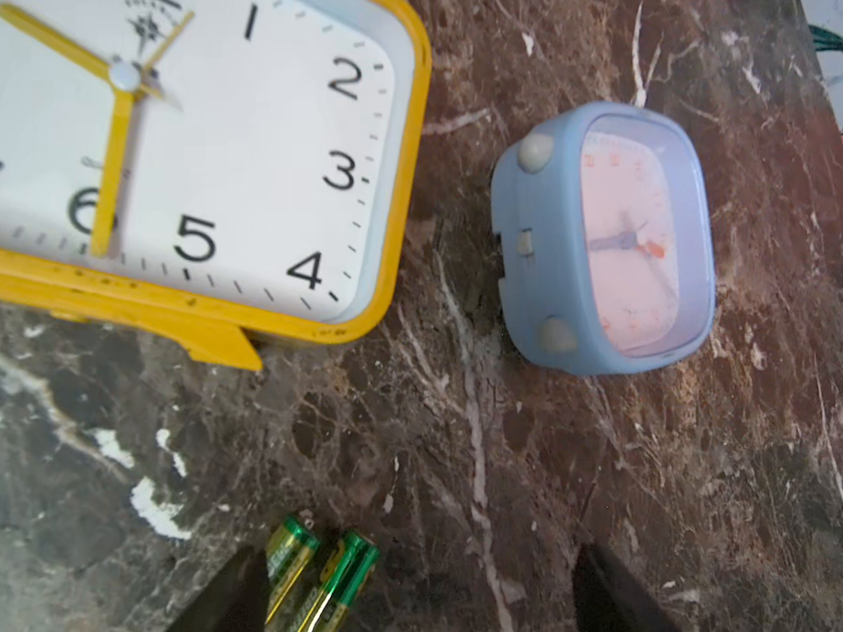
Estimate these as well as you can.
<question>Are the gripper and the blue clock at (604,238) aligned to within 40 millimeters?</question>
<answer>No.</answer>
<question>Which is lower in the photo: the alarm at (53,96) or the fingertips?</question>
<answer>The fingertips.</answer>
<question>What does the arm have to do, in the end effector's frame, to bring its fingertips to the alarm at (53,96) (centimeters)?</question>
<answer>Left 8 centimeters; up 8 centimeters; forward 5 centimeters.</answer>
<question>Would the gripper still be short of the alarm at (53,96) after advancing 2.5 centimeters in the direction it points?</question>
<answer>Yes.</answer>
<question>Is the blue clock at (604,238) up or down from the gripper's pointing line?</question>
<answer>Up.</answer>
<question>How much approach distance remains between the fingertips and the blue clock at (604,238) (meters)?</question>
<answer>0.09 meters.</answer>
